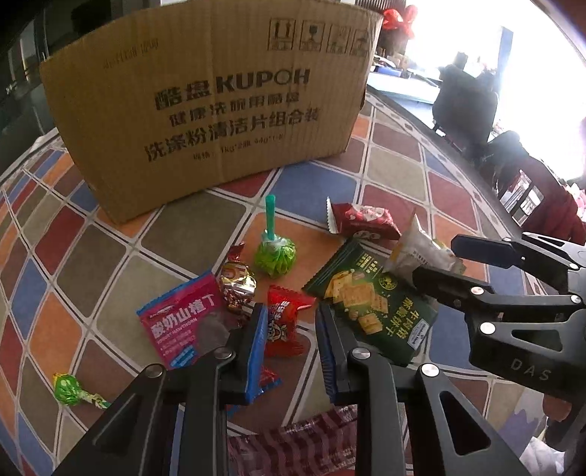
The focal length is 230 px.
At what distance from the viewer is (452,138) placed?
1042 mm

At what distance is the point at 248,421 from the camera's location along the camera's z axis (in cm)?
9.6

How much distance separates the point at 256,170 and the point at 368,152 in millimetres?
131

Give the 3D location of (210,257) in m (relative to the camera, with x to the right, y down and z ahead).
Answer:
(-0.056, 0.013, 0.150)

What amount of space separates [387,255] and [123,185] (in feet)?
0.660

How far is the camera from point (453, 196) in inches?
8.61

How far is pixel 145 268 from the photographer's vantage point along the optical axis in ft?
0.459

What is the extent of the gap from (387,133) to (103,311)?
36.2 centimetres

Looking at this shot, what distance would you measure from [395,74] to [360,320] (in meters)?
2.611

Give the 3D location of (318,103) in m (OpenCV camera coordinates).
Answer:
(0.019, -0.104, 0.156)

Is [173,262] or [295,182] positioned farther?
[295,182]

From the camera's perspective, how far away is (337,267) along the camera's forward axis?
15.0cm

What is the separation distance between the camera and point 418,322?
12.5 centimetres

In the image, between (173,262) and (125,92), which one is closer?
(125,92)

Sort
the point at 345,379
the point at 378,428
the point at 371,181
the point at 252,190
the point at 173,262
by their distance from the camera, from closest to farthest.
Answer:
the point at 378,428 < the point at 345,379 < the point at 173,262 < the point at 252,190 < the point at 371,181

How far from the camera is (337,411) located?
0.099m

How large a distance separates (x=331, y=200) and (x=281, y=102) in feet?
0.292

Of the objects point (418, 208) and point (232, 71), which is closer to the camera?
point (232, 71)

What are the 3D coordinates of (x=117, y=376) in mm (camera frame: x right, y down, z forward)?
(-113, 87, 95)

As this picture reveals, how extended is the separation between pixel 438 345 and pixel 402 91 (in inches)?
109.57

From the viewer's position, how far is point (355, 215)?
0.157 metres

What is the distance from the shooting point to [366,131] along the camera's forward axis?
0.872 feet

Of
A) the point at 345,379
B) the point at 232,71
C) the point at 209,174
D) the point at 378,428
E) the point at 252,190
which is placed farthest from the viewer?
the point at 252,190
